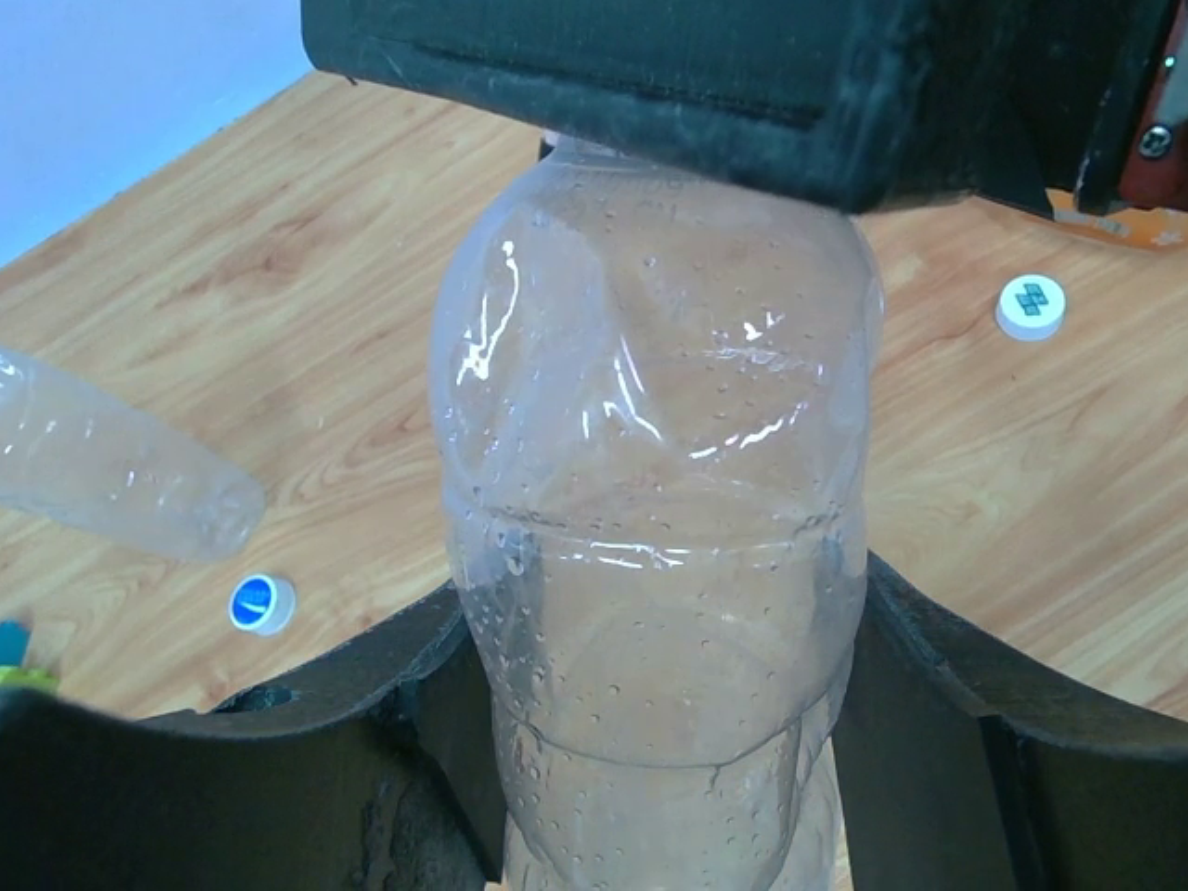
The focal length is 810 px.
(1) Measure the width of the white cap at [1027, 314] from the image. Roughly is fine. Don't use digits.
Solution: Twenty-nine millimetres.
